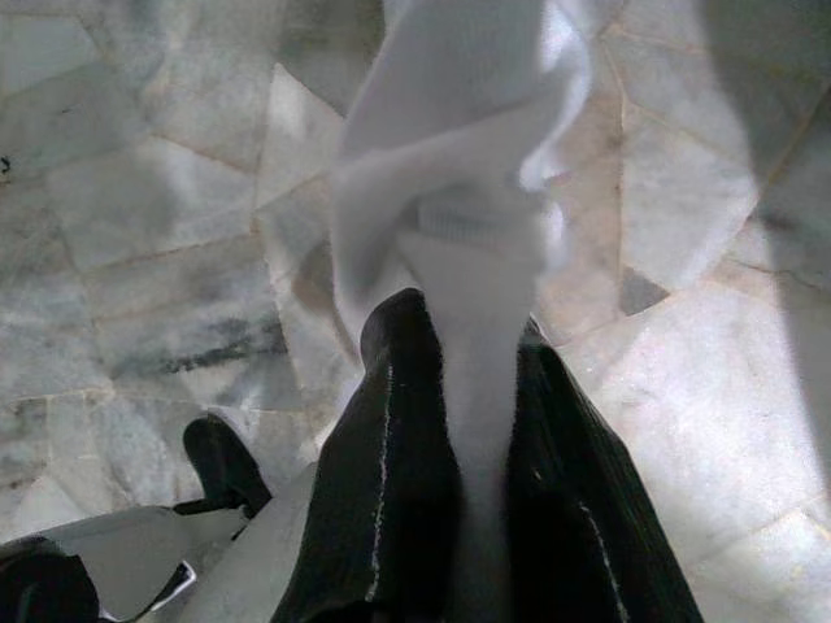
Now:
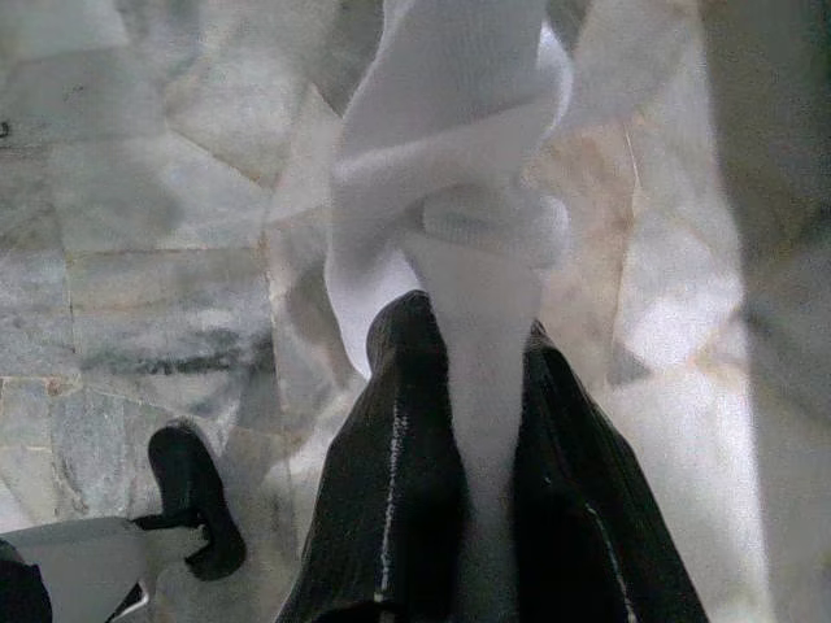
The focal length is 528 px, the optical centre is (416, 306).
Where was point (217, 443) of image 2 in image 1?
[245, 427]
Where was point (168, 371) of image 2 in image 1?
[188, 367]
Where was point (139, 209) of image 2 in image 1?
[137, 217]
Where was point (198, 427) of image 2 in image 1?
[225, 416]
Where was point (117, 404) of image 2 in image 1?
[149, 405]
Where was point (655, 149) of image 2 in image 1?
[638, 57]
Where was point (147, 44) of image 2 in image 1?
[116, 55]
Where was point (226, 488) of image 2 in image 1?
[260, 467]
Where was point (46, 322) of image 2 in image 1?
[73, 339]
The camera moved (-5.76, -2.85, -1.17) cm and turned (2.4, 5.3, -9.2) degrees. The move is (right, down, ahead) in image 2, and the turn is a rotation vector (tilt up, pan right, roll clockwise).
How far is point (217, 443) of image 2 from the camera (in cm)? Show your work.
In image 1: (245, 427)
Lens distortion: small
With the camera's turn undone = (245, 427) rotated by (-2.4, -5.3, 9.2) degrees = (167, 421)
Shift in x = 167 - 217 = -50 px
Pixels from centre = 167 - 416 = -249 px
Depth = (focal length × move right - pixels from centre × move ahead) / shift = (528 × (-5.76) - (-249) × (-1.17)) / (-50) = (-3041.28 - 291.33) / (-50) = -3332.61 / (-50) = 66.7 cm
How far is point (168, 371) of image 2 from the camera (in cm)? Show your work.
In image 1: (188, 367)
Lens distortion: small
With the camera's turn undone = (188, 367) rotated by (-2.4, -5.3, 9.2) degrees = (117, 350)
Shift in x = 117 - 168 = -51 px
Pixels from centre = 117 - 416 = -299 px
Depth = (focal length × move right - pixels from centre × move ahead) / shift = (528 × (-5.76) - (-299) × (-1.17)) / (-51) = (-3041.28 - 349.83) / (-51) = -3391.11 / (-51) = 66.5 cm
